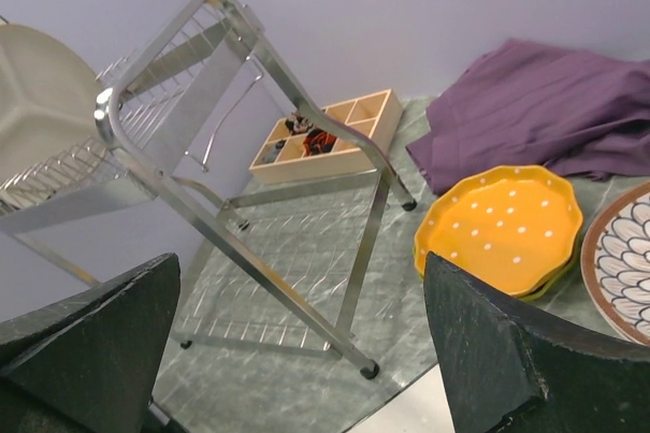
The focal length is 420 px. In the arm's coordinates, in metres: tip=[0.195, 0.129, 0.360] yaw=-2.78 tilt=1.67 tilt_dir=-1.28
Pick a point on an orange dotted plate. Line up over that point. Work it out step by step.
Orange dotted plate: at (507, 222)
Spot straight below the gripper: below the image
Error right in the image: about 0.059 m
Error up in the image: about 0.263 m
Image right, in the arm's axes = (cos(yaw), sin(yaw)) = (cos(-2.78), sin(-2.78)) = (-0.935, -0.354)
Image up, in the arm's axes = (-sin(yaw), cos(yaw)) = (0.354, -0.935)
Move = error right * image right + error up * image up = 0.059 * (-0.935, -0.354) + 0.263 * (0.354, -0.935) = (0.038, -0.267) m
Target = tip + move = (0.195, 0.129) + (0.038, -0.267) = (0.233, -0.138) m
Distance to move = sqrt(0.038^2 + (-0.267)^2) = 0.270 m
Already lined up (within 0.02 m)? 0.270 >= 0.02, so no
